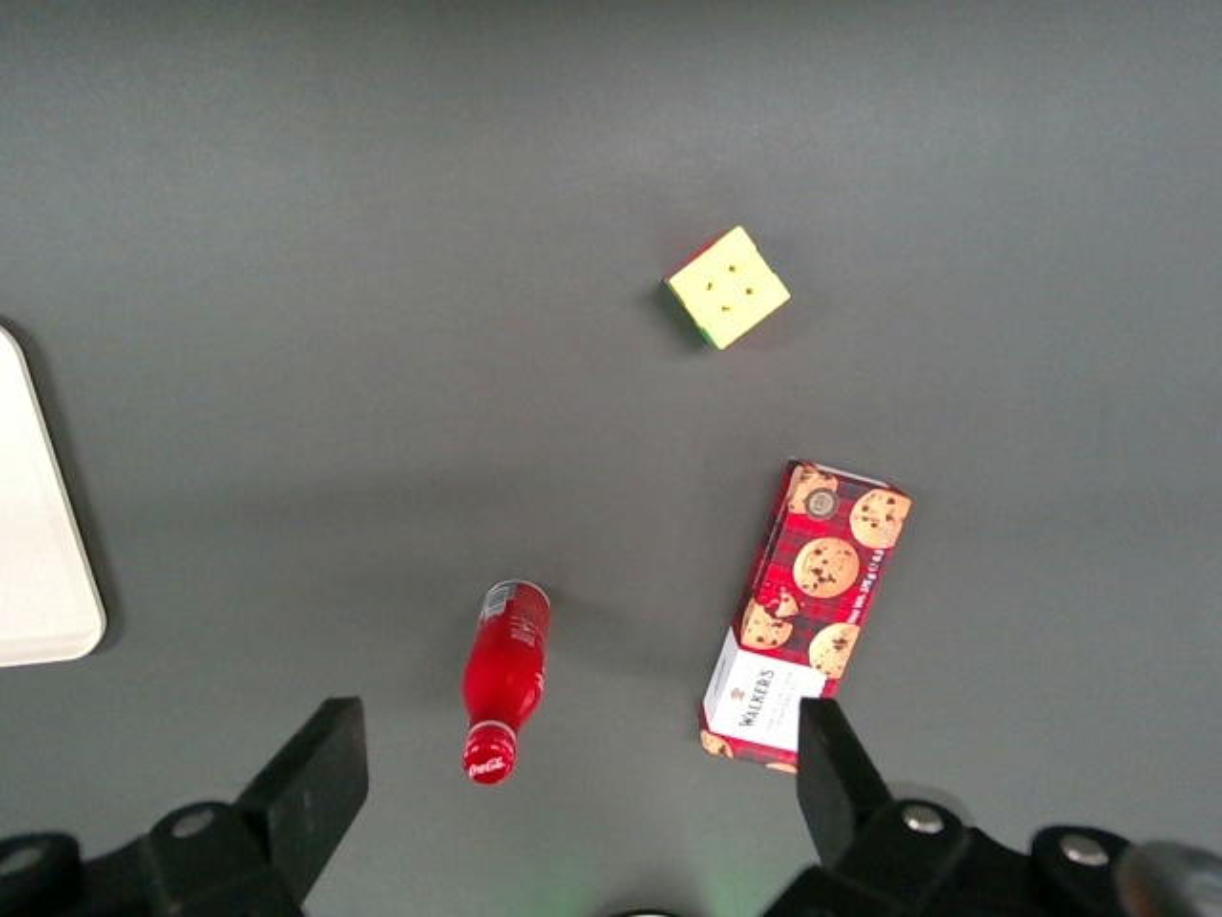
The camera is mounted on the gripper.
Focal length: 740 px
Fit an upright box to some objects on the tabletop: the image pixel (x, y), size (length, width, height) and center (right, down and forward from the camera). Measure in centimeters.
- red bottle: [503, 679]; [4.7, 4.3, 18.2]; [-6.9, 13.4, 49.2] cm

